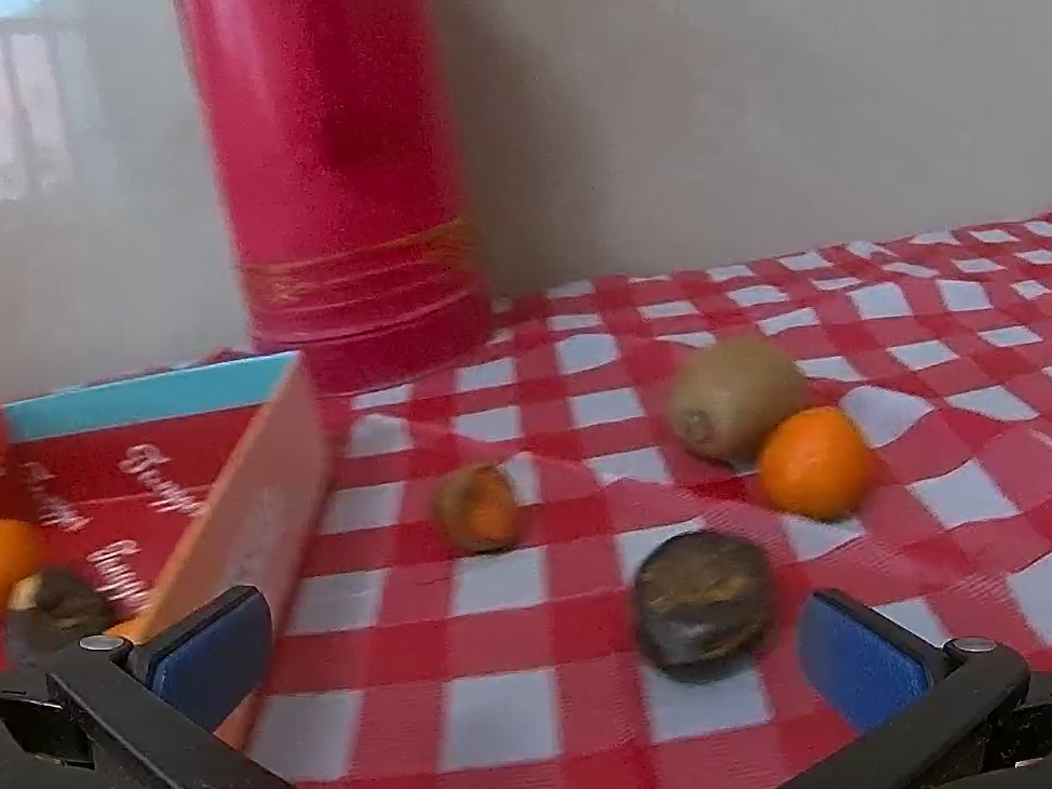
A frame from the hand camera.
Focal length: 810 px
Out of the open red cardboard box and the brown-orange fruit, the one further from the camera is the open red cardboard box.
Going straight from the fuzzy brown kiwi seen at [733, 397] to the brown-orange fruit seen at [480, 508] covers 10 centimetres.
From the viewpoint of this photo, the fuzzy brown kiwi is 29 centimetres away.
The distance between the lens and the tall crimson thermos flask is 37 centimetres.
From the image, the width of the brown-orange fruit is estimated at 3 centimetres.
